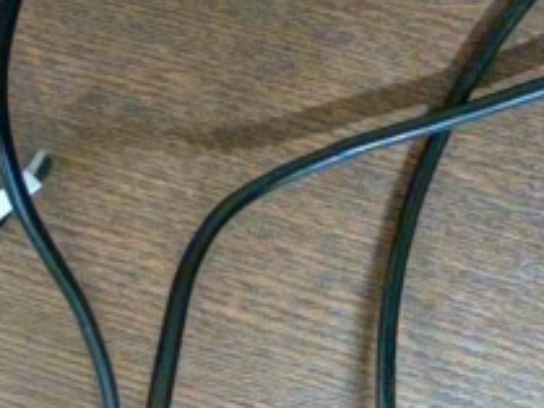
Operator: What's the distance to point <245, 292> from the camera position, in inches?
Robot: About 6.7 in
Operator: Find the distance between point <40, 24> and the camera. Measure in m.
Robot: About 0.162 m
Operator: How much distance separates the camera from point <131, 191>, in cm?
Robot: About 16.6 cm
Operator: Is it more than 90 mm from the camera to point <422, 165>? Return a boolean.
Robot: True
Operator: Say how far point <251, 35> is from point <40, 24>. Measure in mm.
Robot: About 41 mm
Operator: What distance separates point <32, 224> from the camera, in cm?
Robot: About 16.1 cm
